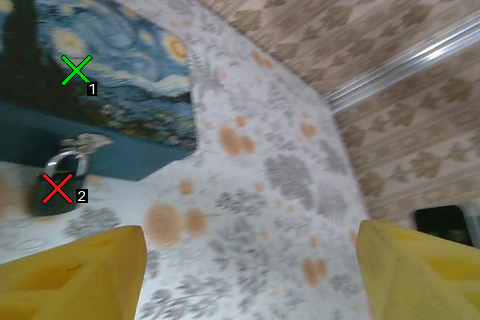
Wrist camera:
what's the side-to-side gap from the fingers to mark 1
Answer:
left 0.11 meters
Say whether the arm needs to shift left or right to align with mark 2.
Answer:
left
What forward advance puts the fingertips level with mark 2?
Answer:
0.10 meters
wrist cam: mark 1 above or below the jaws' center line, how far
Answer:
up 0.01 meters
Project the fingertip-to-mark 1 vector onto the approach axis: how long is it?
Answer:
0.14 meters
